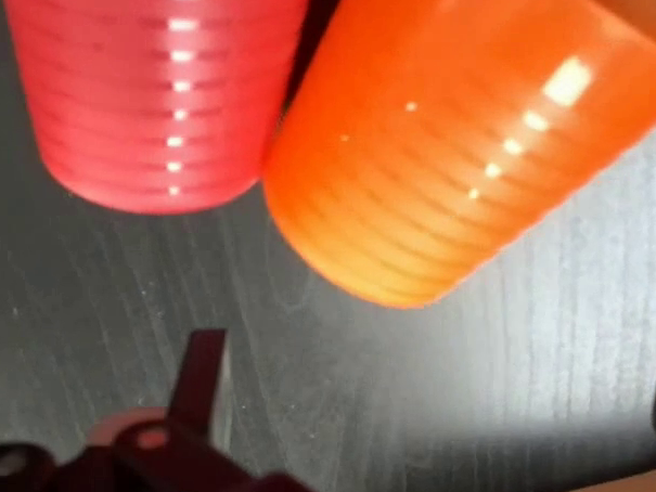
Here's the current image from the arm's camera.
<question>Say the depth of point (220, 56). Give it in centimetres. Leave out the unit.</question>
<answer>16.5</answer>
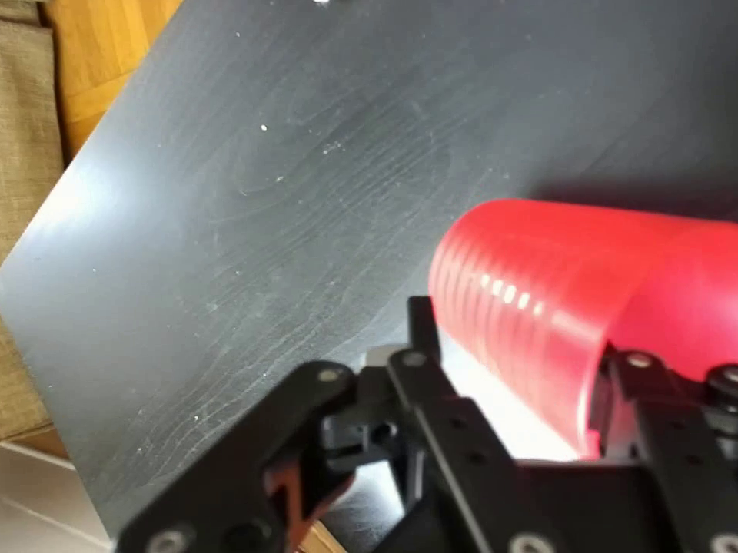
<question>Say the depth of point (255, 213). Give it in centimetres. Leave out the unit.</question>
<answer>31.9</answer>
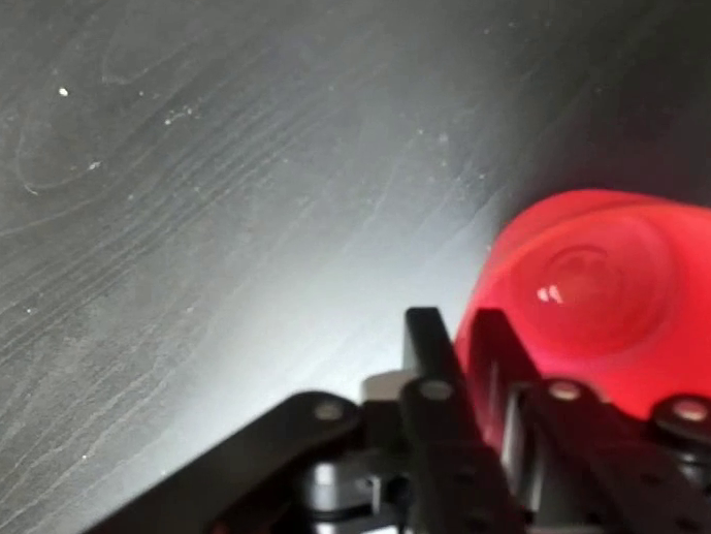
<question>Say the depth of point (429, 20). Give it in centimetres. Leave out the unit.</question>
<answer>22.8</answer>
